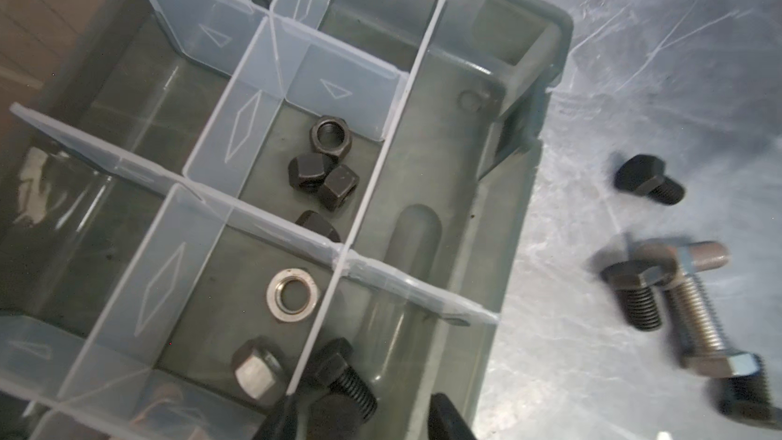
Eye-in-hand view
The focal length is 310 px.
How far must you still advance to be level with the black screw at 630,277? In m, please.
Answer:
0.075 metres
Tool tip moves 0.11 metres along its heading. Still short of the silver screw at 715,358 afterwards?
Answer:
no
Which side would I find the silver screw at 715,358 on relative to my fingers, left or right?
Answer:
right
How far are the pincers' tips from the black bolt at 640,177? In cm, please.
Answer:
20.1 centimetres
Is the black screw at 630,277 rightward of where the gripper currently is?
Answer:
yes
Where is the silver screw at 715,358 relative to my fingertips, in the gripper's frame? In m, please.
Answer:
0.185 metres to the right / 0.040 metres down / 0.055 metres forward
